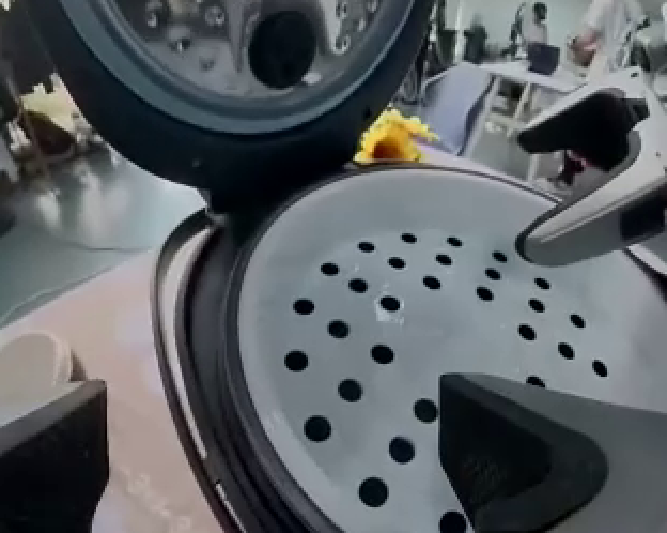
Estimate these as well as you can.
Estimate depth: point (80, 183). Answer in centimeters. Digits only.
179.1
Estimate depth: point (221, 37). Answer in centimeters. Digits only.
12.9
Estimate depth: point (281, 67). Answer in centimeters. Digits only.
16.2
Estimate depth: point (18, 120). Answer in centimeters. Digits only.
148.6
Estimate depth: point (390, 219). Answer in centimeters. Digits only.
22.4
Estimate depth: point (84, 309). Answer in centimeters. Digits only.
31.7
